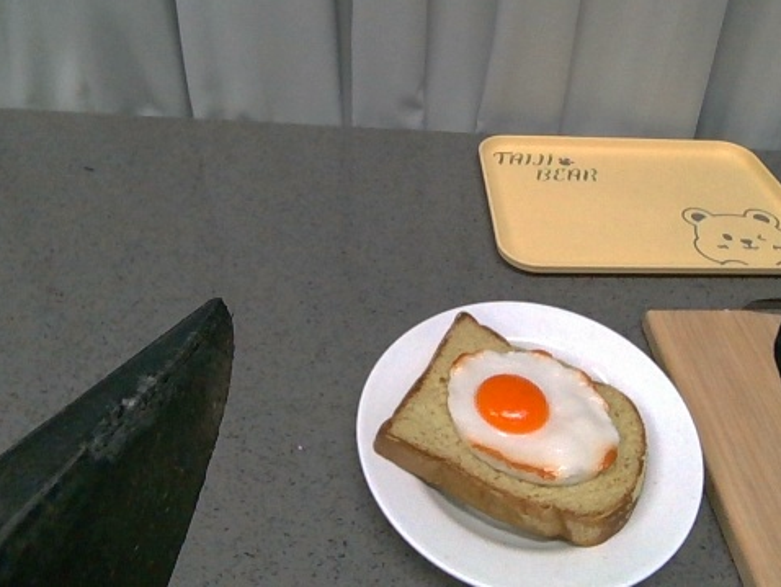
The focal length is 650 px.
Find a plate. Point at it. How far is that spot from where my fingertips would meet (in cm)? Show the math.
Where the fingertips would meet: at (497, 342), depth ≈ 10.2 cm
Plate: at (482, 553), depth ≈ 32.3 cm
Forward = object depth − fingertip depth = 32.3 − 10.2 = 22.1 cm
Right of the fingertips ≈ 1.2 cm
Down from the fingertips ≈ 15.3 cm
Straight-line distance = √(forward² + right² + down²) = √(22.1² + 1.2² + 15.3²) = 26.9 cm
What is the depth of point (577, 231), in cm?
60.2
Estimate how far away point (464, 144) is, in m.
0.737
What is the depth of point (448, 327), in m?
0.436
